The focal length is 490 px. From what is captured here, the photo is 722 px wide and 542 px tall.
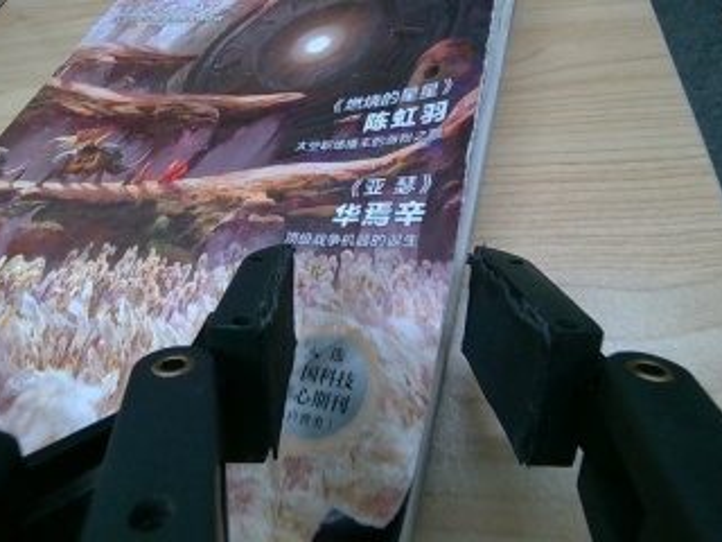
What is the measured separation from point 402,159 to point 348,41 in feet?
0.21

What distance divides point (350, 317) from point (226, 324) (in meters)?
0.04

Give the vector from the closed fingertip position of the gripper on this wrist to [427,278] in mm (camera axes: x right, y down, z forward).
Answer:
(10, -7, -3)

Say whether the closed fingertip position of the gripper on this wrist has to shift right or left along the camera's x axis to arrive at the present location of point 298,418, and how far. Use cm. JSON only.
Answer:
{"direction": "left", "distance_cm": 1.7}

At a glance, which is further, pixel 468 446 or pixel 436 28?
pixel 436 28

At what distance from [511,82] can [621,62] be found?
3.6cm

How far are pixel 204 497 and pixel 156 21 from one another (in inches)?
8.73

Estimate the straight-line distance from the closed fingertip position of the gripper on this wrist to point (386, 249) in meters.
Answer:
0.01

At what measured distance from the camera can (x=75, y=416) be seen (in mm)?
115

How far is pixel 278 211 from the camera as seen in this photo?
0.450 feet

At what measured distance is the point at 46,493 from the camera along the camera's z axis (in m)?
0.06

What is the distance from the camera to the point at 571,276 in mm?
129

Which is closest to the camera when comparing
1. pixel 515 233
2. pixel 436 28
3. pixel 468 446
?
pixel 468 446

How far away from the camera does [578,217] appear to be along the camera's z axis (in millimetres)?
137

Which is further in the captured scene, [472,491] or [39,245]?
[39,245]

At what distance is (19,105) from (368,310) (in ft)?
0.65

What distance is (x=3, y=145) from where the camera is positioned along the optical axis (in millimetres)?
180

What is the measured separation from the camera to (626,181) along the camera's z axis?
141 mm

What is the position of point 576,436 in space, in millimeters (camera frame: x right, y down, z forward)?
(33, 26, 77)

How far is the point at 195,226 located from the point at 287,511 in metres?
0.08

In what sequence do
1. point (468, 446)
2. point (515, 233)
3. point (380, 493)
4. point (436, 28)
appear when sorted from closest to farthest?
1. point (380, 493)
2. point (468, 446)
3. point (515, 233)
4. point (436, 28)

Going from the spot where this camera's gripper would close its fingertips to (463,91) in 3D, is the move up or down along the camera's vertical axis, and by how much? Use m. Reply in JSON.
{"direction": "up", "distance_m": 0.059}

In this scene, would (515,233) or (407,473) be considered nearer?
(407,473)

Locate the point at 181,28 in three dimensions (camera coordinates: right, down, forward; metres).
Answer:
(-0.076, -0.103, 0.203)

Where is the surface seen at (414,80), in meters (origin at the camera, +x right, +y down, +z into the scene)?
(0.016, -0.058, 0.148)

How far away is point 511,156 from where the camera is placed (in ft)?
0.50

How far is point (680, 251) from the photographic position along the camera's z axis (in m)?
0.13
